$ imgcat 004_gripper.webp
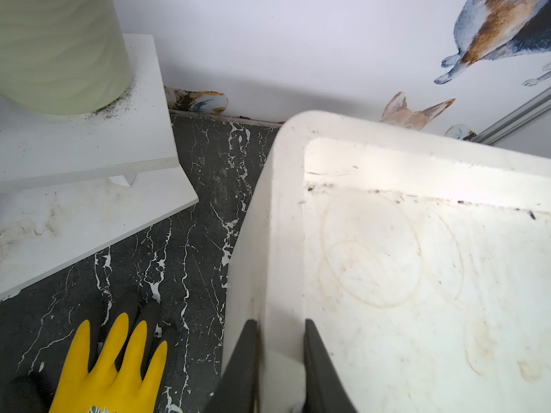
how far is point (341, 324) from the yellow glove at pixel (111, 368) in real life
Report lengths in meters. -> ~0.275 metres
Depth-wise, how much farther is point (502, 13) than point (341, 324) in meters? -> It's 0.210 metres deeper.
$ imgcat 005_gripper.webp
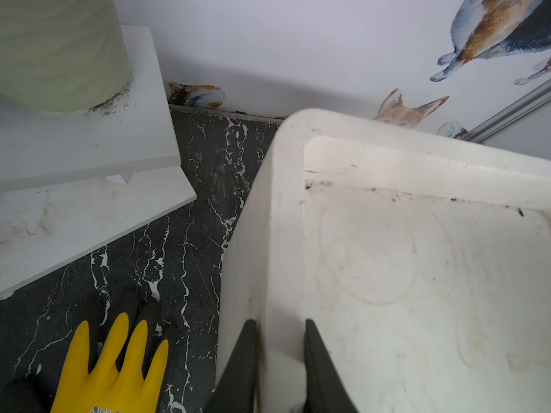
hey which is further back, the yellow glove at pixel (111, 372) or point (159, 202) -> Probably point (159, 202).
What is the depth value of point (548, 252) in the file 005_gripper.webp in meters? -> Roughly 0.167 metres.
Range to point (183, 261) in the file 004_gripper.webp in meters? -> Around 0.327 metres.
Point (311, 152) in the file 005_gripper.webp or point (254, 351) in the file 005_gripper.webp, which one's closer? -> Looks like point (254, 351) in the file 005_gripper.webp.
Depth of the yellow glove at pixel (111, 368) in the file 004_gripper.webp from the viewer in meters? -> The yellow glove at pixel (111, 368) in the file 004_gripper.webp sits about 0.253 metres away.
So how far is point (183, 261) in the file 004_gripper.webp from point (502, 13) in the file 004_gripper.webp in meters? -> Somewhere around 0.560 metres.
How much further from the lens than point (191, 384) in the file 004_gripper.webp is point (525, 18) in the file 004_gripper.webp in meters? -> Point (525, 18) in the file 004_gripper.webp is 0.043 metres farther back.
